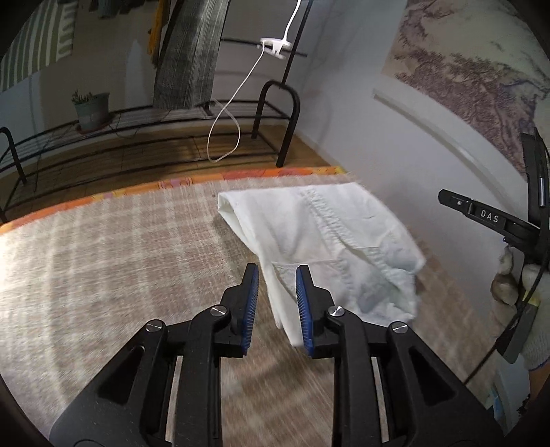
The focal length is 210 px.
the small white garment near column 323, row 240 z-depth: 0.26m
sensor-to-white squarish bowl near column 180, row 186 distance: not in this picture
